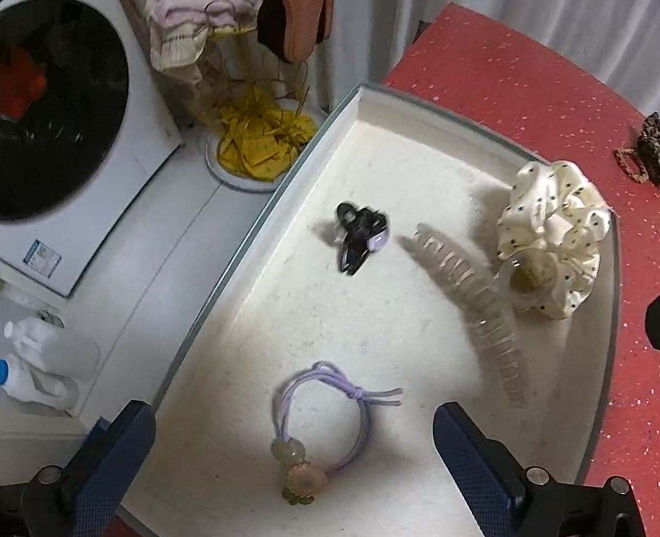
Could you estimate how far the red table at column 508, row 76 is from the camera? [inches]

11.8 inches

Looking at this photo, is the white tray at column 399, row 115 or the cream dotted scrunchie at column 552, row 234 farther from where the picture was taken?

the white tray

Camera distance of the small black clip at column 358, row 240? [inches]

6.9 inches

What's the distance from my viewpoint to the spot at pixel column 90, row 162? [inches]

25.0 inches

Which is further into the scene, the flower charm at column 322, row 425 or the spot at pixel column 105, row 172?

the spot at pixel column 105, row 172

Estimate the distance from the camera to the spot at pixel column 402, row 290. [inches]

7.2 inches

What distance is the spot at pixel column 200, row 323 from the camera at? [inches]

5.6 inches

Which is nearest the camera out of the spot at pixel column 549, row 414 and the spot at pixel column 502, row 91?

the spot at pixel column 549, row 414

